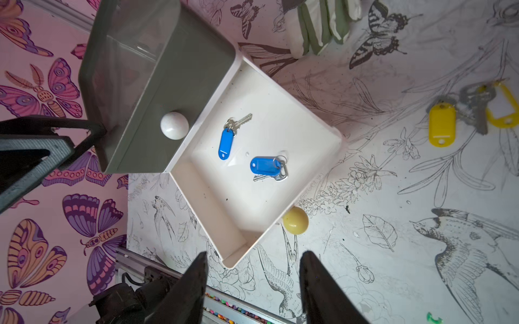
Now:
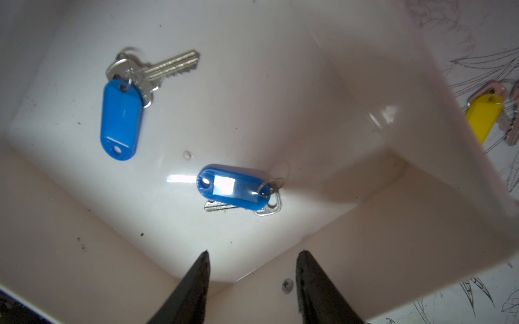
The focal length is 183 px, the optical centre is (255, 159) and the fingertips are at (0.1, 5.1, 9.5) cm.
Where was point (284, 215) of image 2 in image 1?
[289, 180]
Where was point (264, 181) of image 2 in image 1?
[277, 160]
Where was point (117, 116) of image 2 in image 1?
[224, 141]
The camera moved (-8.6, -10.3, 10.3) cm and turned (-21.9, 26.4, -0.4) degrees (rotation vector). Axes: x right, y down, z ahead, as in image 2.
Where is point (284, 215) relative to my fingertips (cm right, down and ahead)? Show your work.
In image 1: (289, 180)
Lens distortion: small
Corrected for the turn = (289, 180) rotated by (21.9, -26.4, 0.4) degrees = (202, 107)
Disparity in y = 107 - 215 = -108 px
Pixels from centre = 107 - 159 = -52 px
Depth = (focal length * move down - pixels from centre * move ahead) / disparity = (183 * (-10.3) - (-52) * 10.3) / (-108) = (-1884.9 - (-535.6)) / (-108) = -1349.3 / (-108) = 12.5 cm
Right of the camera ~ 2.0 cm
Down from the camera ~ 3.6 cm
From the fingertips = (right, down, depth) - fingertips = (2.0, 3.6, 12.5) - (0.1, 5.1, 9.5) = (1.9, -1.5, 3.0) cm
If I closed now, would that point be between the fingertips? no
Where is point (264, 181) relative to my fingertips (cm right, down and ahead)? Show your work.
In image 1: (277, 160)
Lens distortion: small
Corrected for the turn = (277, 160) rotated by (21.9, -26.4, 0.4) degrees = (187, 83)
Disparity in y = 83 - 181 = -98 px
Pixels from centre = 83 - 159 = -76 px
Depth = (focal length * move down - pixels from centre * move ahead) / disparity = (183 * (-10.3) - (-76) * 10.3) / (-98) = (-1884.9 - (-782.8)) / (-98) = -1102.1 / (-98) = 11.2 cm
Right of the camera = (x - centre x) * depth / focal length = (264 - 255) * 11.2 / 183 = 0.6 cm
Down from the camera = (y - centre y) * depth / focal length = (181 - 159) * 11.2 / 183 = 1.3 cm
From the fingertips = (right, down, depth) - fingertips = (0.6, 1.3, 11.2) - (0.1, 5.1, 9.5) = (0.5, -3.8, 1.7) cm
If I closed now, would that point be between the fingertips? no
